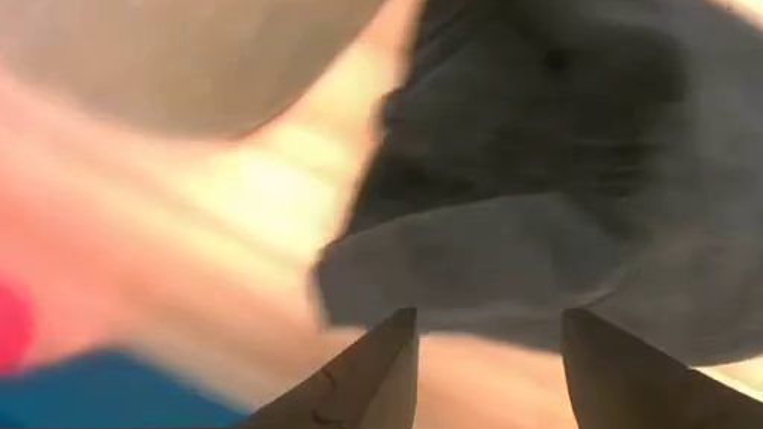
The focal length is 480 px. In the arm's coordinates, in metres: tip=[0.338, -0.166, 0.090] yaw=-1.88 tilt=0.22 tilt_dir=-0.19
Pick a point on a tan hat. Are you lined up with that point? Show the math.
Tan hat: pixel (179, 54)
Spot straight below the gripper: (482, 258)
Gap right in the picture ~ -0.106 m
Gap up in the picture ~ 0.075 m
Picture right, in the arm's axes = (cos(yaw), sin(yaw)) = (cos(-1.88), sin(-1.88)) = (-0.304, -0.953)
Picture up, in the arm's axes = (-sin(yaw), cos(yaw)) = (0.953, -0.304)
Move = gap right * picture right + gap up * picture up = -0.106 * (-0.304, -0.953) + 0.075 * (0.953, -0.304) = (0.104, 0.078) m
New position = tip + move = (0.338, -0.166) + (0.104, 0.078) = (0.442, -0.088) m
Length of the move = sqrt(0.104**2 + 0.078**2) = 0.130 m
Lined up (within 0.02 m)? 0.130 >= 0.02, so no
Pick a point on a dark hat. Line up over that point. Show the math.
Dark hat: pixel (623, 169)
Spot straight below the gripper: (482, 258)
Gap right in the picture ~ 0.056 m
Gap up in the picture ~ 0.037 m
Picture right, in the arm's axes = (cos(yaw), sin(yaw)) = (cos(-1.88), sin(-1.88)) = (-0.304, -0.953)
Picture up, in the arm's axes = (-sin(yaw), cos(yaw)) = (0.953, -0.304)
Move = gap right * picture right + gap up * picture up = 0.056 * (-0.304, -0.953) + 0.037 * (0.953, -0.304) = (0.018, -0.065) m
New position = tip + move = (0.338, -0.166) + (0.018, -0.065) = (0.356, -0.231) m
Length of the move = sqrt(0.018**2 + (-0.065)**2) = 0.067 m
Lined up before the move (within 0.02 m)? 0.067 >= 0.02, so no
